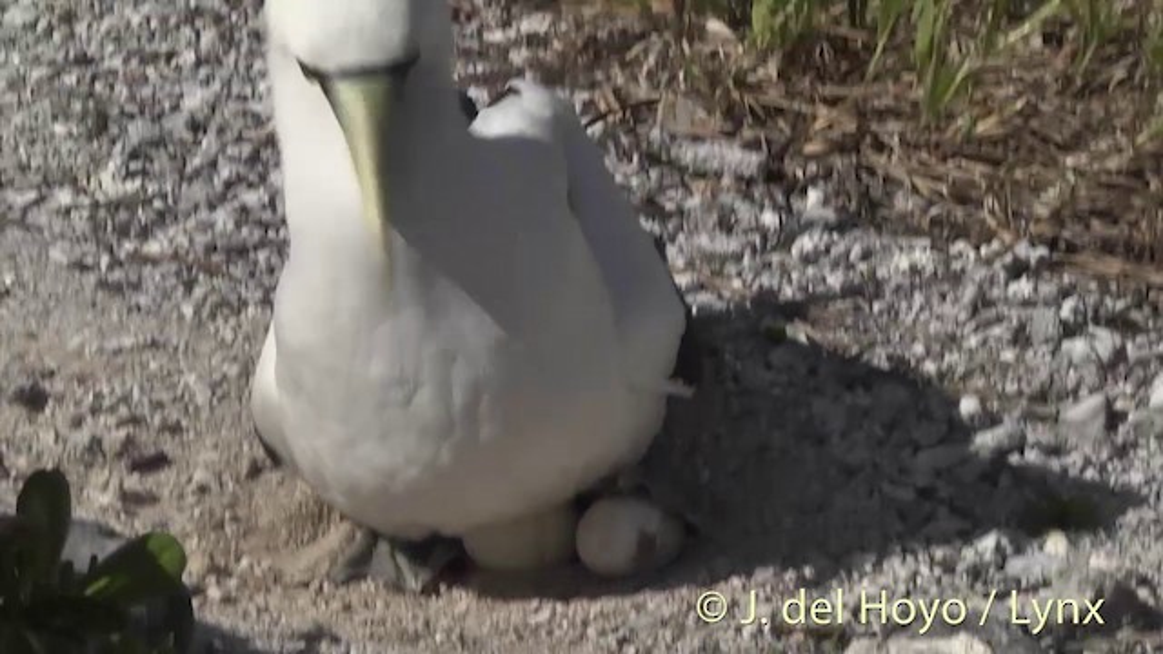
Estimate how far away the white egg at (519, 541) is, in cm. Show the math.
Opposite edges: (467, 554), (577, 522)
Actual size ≈ 16.9 cm
Size in pixels = √((577 − 467)² + (554 − 522)²) = 115 px
Focal length ≈ 2300 px
Distance = focal length × actual size / size in pixels = 2300 × 16.9 / 115 = 338.0 cm
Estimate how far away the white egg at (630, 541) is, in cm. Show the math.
Opposite edges: (575, 536), (685, 536)
Actual size ≈ 16.1 cm
Size in pixels = 685 − 575 = 110 px
Distance = focal length × actual size / size in pixels = 2300 × 16.1 / 110 = 336.6 cm
